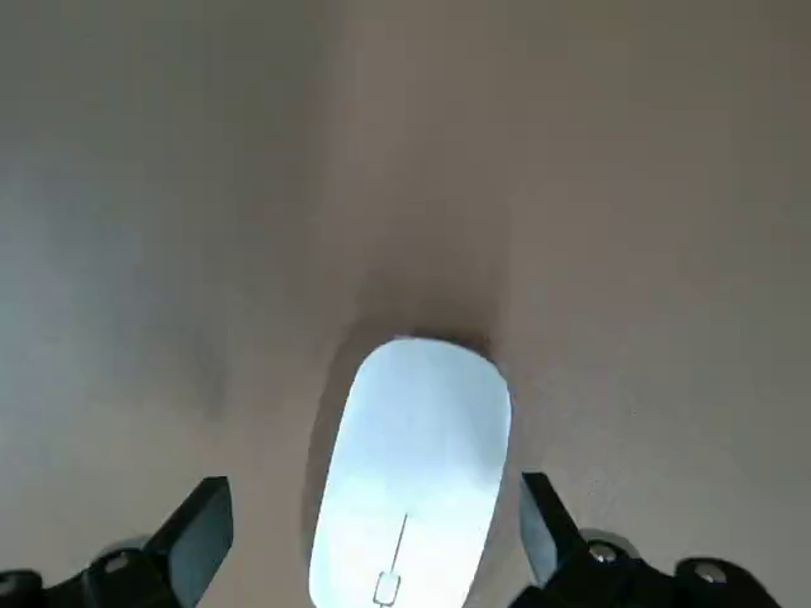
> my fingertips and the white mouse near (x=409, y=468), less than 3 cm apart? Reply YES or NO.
YES
